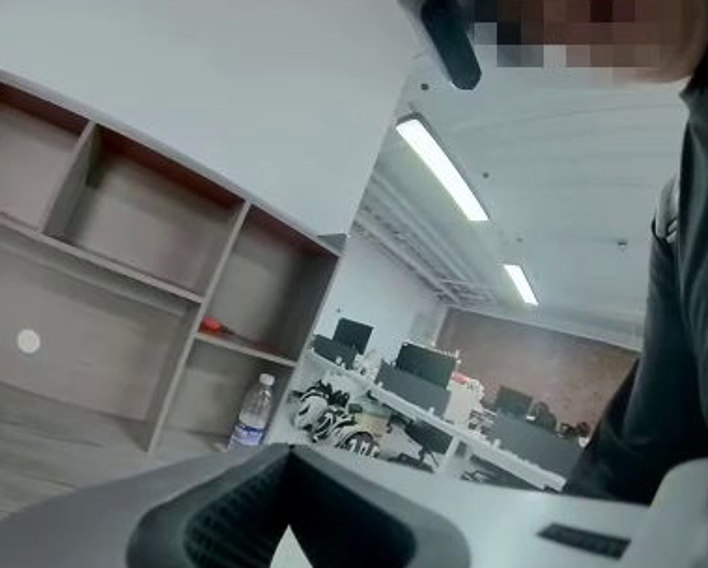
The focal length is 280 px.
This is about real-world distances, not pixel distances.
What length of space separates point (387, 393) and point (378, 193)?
2223 millimetres

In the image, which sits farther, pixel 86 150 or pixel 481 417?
pixel 481 417

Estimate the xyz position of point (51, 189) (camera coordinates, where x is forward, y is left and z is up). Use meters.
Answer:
(0.335, 0.554, 0.203)

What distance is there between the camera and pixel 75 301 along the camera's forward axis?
1.267ft

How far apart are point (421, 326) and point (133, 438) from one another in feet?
17.22

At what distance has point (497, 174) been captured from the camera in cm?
251.9

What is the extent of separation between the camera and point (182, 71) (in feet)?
1.59

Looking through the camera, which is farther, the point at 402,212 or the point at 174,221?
the point at 402,212

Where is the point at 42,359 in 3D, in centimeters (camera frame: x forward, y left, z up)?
(33.7, 61.7, -14.2)

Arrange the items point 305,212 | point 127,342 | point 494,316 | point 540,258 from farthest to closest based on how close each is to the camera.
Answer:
1. point 494,316
2. point 540,258
3. point 305,212
4. point 127,342

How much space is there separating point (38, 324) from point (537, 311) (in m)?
5.55

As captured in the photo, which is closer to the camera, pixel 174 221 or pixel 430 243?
pixel 174 221

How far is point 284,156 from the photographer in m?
0.68

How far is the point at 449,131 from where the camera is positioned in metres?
2.26

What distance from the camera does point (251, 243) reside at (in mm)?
633

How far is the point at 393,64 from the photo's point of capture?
0.93 metres

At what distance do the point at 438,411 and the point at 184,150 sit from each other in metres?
2.52

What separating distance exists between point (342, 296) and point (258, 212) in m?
3.69

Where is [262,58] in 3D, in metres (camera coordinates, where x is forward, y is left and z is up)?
(0.608, 0.204, 0.592)

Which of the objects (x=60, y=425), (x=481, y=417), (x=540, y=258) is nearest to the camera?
(x=60, y=425)

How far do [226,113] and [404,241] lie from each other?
13.417ft

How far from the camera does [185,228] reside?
532 millimetres

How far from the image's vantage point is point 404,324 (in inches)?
200.37
